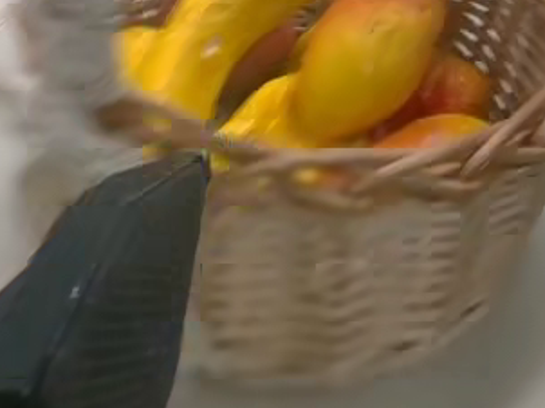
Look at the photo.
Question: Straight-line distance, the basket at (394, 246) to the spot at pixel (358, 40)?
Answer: 92 mm

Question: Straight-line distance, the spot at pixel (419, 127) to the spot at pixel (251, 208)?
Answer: 92 mm

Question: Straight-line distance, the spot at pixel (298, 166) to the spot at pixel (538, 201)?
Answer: 91 mm

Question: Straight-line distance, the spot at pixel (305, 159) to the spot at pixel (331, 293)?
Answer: 51 mm

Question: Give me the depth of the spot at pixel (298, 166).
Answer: 168 mm

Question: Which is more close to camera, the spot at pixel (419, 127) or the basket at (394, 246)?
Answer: the basket at (394, 246)

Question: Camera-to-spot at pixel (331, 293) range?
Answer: 203 mm

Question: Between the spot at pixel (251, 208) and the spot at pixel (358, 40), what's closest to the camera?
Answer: the spot at pixel (251, 208)

